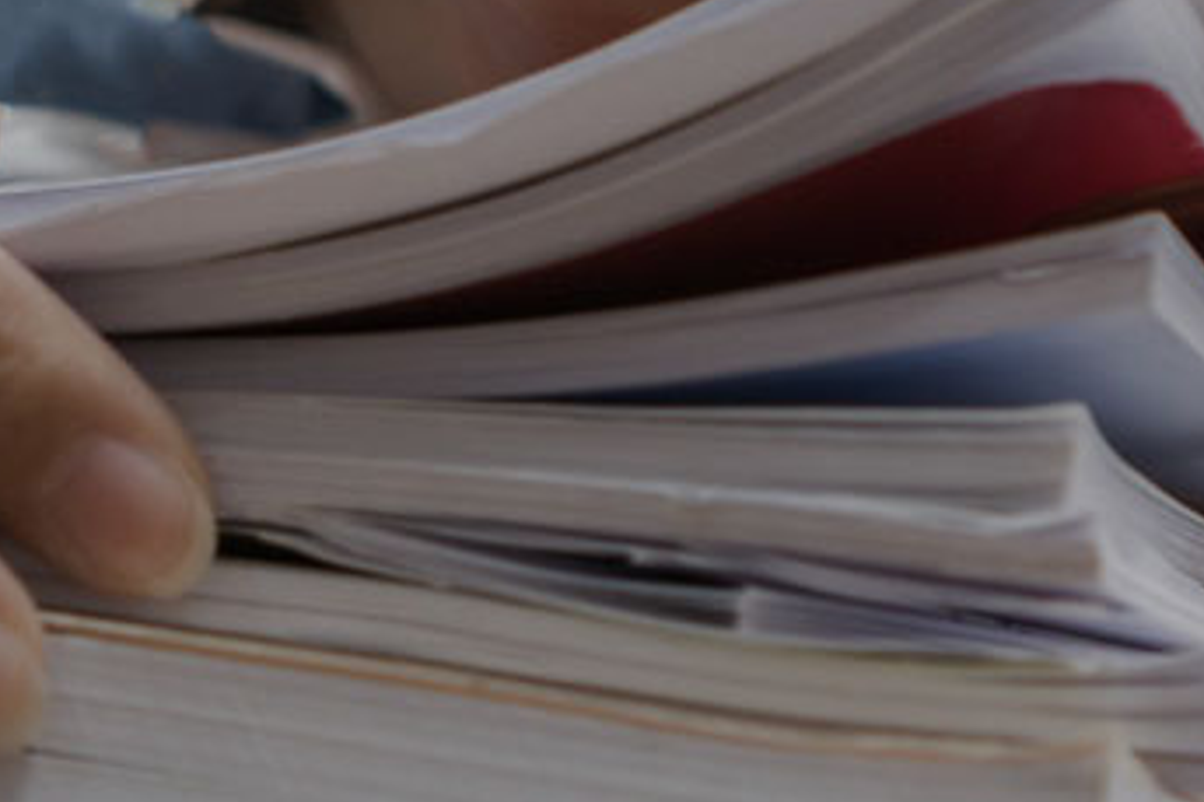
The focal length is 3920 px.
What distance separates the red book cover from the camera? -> It's 36.2 cm away.
